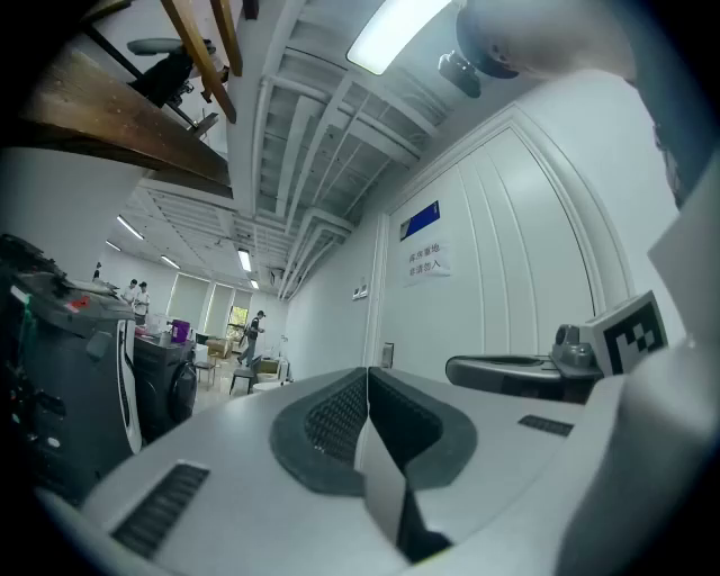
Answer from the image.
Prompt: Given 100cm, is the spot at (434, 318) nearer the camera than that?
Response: yes

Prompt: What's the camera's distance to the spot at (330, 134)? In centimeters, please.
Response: 104.1cm

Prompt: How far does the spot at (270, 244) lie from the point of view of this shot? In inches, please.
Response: 103.6in

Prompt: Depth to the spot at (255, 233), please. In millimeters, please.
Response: 2171mm

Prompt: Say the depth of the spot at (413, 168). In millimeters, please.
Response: 1008mm

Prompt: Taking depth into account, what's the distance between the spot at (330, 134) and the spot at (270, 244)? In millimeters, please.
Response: 2119mm

